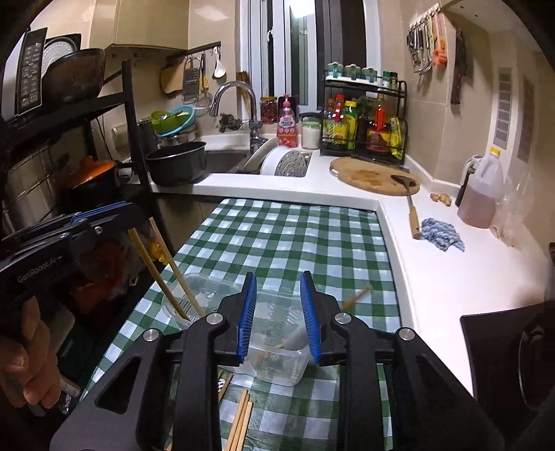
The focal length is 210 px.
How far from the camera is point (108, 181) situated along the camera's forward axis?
1.798 feet

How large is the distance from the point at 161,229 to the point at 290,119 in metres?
0.786

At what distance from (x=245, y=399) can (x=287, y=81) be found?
51.04 inches

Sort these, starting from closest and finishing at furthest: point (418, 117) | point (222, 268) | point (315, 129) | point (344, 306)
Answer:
point (344, 306) → point (222, 268) → point (418, 117) → point (315, 129)

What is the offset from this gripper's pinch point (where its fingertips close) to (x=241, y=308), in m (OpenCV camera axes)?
(-0.017, 0.000, -0.040)

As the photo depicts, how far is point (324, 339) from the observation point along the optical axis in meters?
0.073

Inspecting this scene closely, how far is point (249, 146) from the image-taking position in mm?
1100

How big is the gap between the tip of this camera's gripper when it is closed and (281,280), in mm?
274

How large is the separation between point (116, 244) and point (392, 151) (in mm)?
1240

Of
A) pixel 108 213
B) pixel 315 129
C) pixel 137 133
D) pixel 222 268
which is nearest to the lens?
pixel 108 213

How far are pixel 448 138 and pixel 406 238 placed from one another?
0.419 meters

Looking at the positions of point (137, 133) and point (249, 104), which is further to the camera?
point (249, 104)

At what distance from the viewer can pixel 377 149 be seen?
33.03 inches

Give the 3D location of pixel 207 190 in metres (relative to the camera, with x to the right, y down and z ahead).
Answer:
(-0.230, -0.122, 0.672)

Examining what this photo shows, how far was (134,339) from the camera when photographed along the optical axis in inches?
10.64

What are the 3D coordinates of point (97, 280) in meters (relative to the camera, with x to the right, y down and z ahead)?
(-0.652, 0.192, 0.549)

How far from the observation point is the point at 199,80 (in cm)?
95.0

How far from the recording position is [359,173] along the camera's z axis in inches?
26.73

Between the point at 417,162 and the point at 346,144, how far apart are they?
1.123 feet

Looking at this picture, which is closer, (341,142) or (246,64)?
(341,142)

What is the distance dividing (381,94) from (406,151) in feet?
0.948

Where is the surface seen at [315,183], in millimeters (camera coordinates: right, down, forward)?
(118, -135, 648)

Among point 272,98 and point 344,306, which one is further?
point 272,98

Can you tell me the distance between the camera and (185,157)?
0.595m

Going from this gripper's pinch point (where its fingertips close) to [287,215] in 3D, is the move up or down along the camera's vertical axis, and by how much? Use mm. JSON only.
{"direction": "up", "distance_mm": 67}

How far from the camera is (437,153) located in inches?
20.86

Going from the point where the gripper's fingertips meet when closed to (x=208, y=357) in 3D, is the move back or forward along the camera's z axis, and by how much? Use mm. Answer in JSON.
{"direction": "back", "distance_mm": 70}
